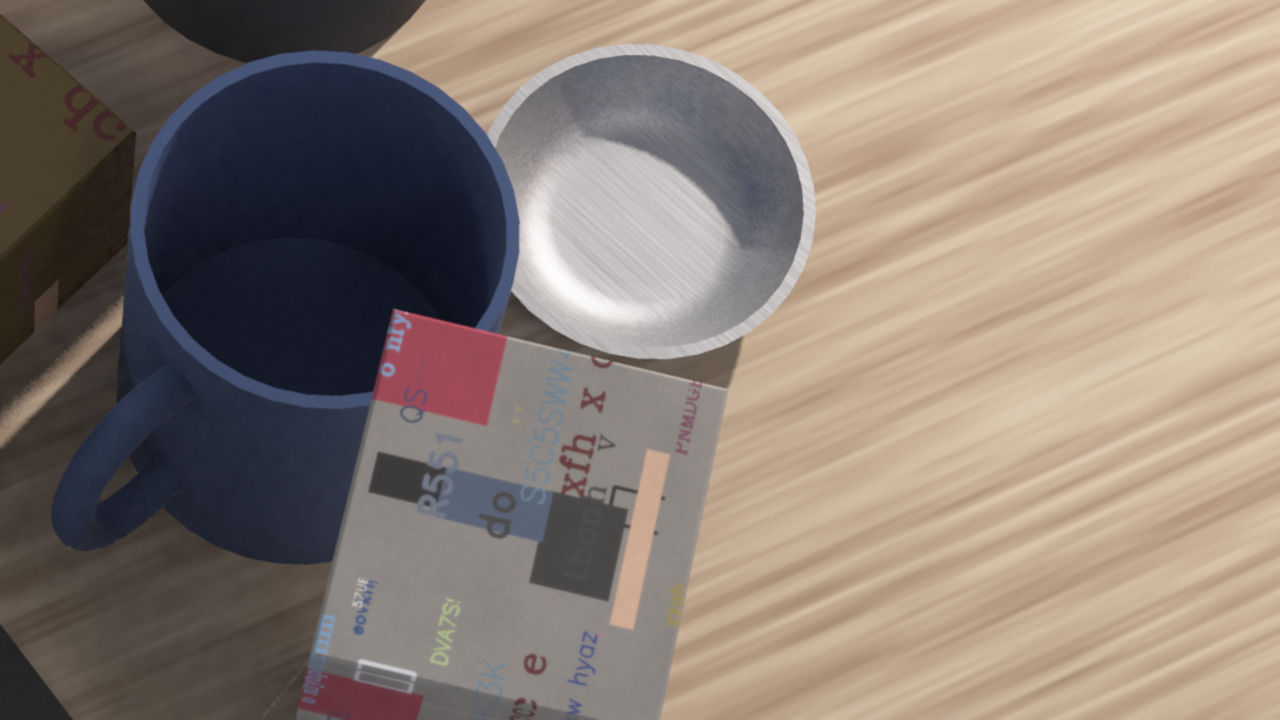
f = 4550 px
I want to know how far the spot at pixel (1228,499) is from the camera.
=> 114 centimetres
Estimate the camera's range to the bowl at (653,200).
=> 115 centimetres
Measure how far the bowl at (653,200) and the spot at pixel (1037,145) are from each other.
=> 10 centimetres
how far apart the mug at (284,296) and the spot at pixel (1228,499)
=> 24 centimetres
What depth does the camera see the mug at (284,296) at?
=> 112 centimetres
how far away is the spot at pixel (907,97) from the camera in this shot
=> 117 centimetres
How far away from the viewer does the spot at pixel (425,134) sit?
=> 106 centimetres
